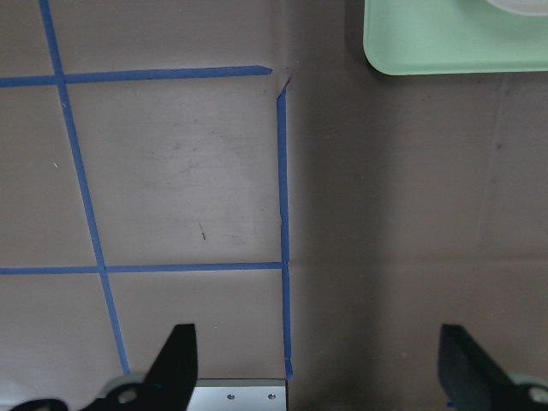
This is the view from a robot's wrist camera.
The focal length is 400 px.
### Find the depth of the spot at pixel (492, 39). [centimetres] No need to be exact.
About 40 centimetres.

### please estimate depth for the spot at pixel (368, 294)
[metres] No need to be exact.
About 0.52 metres.

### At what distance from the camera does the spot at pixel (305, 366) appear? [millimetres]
About 562 millimetres.

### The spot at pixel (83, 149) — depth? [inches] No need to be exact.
About 18 inches.

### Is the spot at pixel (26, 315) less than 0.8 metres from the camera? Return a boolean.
True

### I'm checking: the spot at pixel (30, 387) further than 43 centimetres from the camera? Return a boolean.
True

